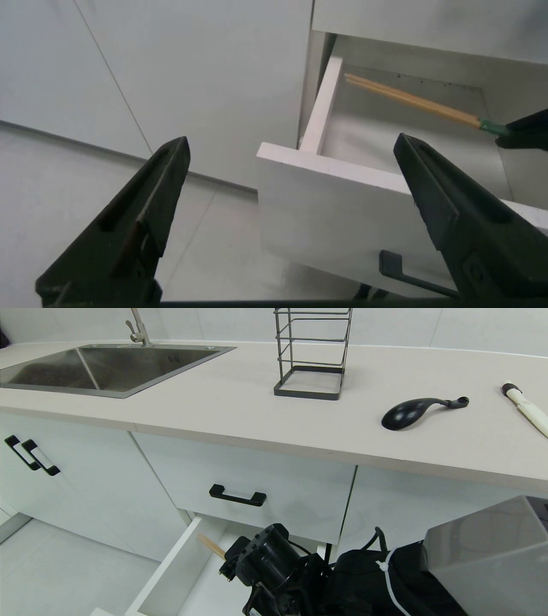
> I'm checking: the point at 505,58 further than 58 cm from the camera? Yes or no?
No.
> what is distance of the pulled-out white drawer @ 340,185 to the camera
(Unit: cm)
Somewhere near 22.4 cm.
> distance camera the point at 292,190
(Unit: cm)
25.0 cm.
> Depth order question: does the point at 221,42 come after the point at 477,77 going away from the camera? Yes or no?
No.
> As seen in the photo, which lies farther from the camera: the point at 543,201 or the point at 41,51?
The point at 41,51 is the farther one.
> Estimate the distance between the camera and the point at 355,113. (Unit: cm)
Close to 51.5 cm.
